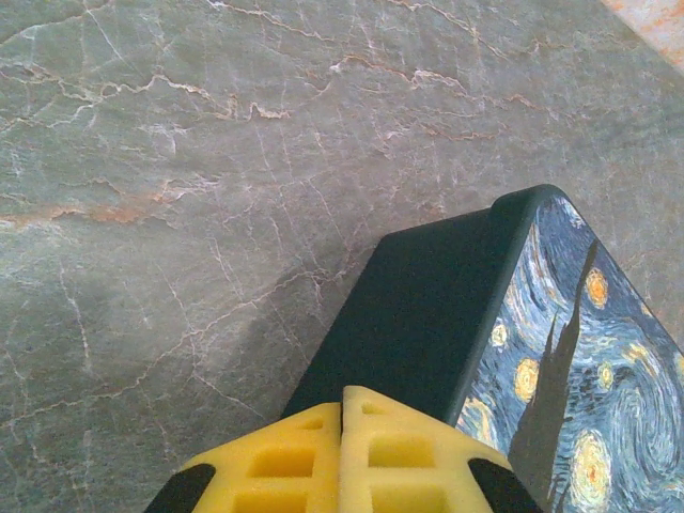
Query: What's the distance to the surface at (664, 429) from the camera position? Tell me briefly.
Result: I'd say 14.4 centimeters.
Query: please estimate depth for the surface at (377, 196)
Tell me briefly.
Result: Approximately 18.8 centimeters.
Query: how far away is the surface at (312, 35) from the camera in this shot
Tell me briefly.
Result: 17.9 centimeters, roughly.
Query: From this vantage point, how far off is the surface at (444, 448)? Tell me briefly.
Result: Close to 6.6 centimeters.
Query: Range to the surface at (356, 285)? Tell me briefly.
Result: I'd estimate 17.3 centimeters.
